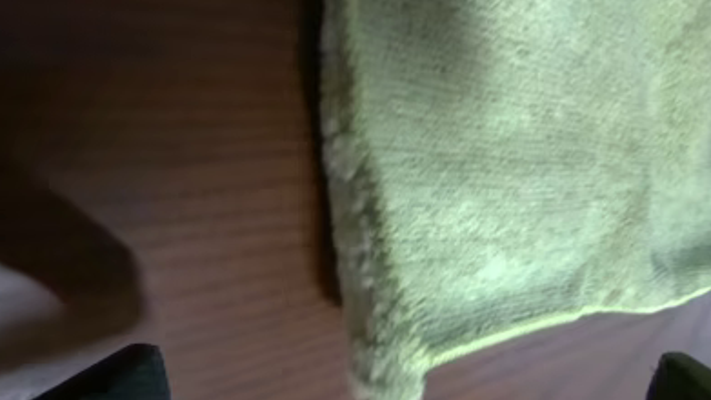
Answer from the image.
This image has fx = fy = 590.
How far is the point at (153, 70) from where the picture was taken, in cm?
9.4 cm
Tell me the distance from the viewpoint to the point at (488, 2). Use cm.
13.1 cm
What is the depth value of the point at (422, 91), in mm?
128 mm
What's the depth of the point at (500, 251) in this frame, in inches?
6.5 in
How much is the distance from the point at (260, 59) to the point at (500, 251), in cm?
9.2 cm
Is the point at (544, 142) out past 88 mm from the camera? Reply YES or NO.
YES
